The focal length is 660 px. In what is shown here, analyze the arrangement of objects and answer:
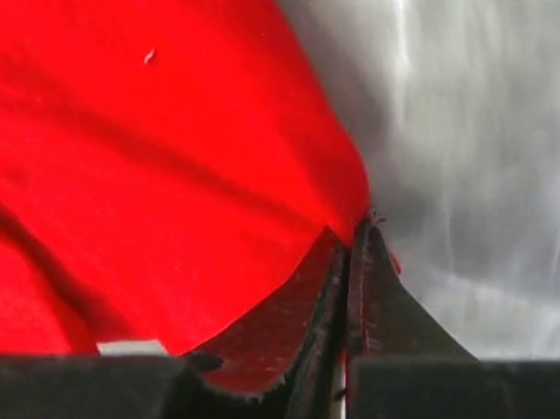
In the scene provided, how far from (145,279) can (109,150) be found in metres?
0.038

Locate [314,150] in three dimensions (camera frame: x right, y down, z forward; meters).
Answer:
(0.007, -0.012, 0.130)

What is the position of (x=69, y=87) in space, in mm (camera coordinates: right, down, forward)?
(-43, -25, 141)

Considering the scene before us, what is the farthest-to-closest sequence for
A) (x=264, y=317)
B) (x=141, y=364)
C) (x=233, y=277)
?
(x=233, y=277) > (x=264, y=317) > (x=141, y=364)

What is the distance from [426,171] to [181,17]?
0.057 meters

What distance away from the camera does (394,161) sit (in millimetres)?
135

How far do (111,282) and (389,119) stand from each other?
0.087 m

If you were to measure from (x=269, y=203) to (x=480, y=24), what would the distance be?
6.0 centimetres

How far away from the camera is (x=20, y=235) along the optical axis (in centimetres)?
17.6

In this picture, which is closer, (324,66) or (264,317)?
(264,317)

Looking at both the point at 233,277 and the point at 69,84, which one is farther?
the point at 233,277

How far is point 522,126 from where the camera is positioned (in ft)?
0.393

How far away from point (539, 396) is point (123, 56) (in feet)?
0.384

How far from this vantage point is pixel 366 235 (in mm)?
135

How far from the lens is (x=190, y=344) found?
181mm

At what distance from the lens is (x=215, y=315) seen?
0.172 metres

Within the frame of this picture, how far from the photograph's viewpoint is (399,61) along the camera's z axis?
11.9 centimetres

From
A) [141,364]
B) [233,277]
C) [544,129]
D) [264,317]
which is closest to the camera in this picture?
[141,364]

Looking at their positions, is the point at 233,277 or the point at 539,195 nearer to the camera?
the point at 539,195

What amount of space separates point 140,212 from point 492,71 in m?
0.086

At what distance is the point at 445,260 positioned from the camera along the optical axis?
0.489 feet

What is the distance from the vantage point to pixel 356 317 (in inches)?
3.69

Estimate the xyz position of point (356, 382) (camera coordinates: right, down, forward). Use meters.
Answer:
(0.004, 0.009, 0.034)
